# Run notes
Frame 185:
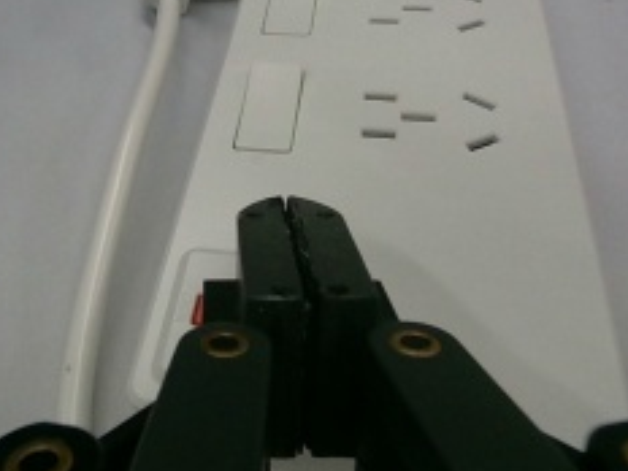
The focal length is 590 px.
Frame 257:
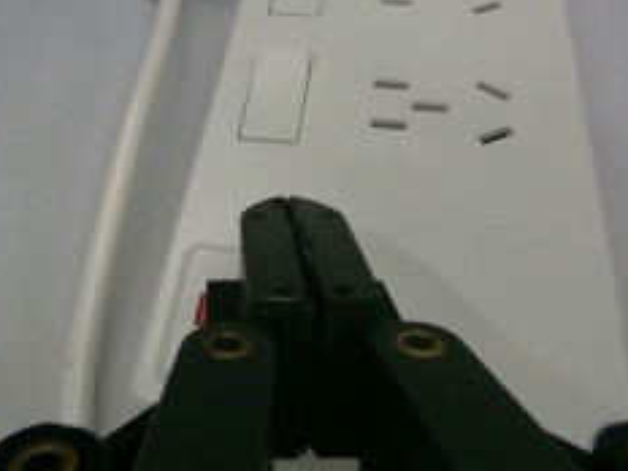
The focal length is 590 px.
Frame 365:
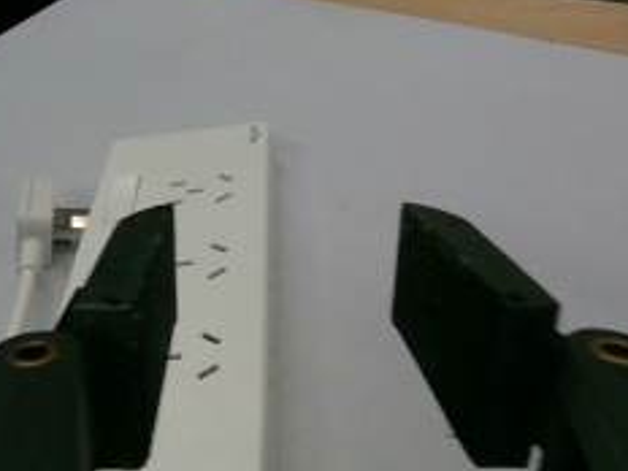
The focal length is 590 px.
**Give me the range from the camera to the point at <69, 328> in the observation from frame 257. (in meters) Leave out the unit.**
0.132

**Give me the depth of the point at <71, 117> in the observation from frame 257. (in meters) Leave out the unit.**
0.167

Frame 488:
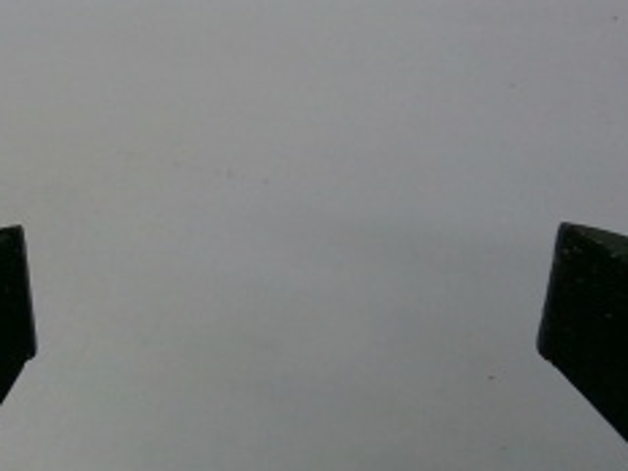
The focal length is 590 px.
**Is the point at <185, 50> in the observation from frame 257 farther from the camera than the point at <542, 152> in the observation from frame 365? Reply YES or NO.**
NO

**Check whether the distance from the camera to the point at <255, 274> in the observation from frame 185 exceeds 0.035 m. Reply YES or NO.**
YES

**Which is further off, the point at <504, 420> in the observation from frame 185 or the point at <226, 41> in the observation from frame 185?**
point at <226, 41> in the observation from frame 185

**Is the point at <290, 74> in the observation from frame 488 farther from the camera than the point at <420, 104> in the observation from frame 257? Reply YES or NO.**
YES

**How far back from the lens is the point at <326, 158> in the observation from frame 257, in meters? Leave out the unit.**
0.129

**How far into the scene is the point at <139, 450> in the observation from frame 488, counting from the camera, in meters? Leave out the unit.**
0.148

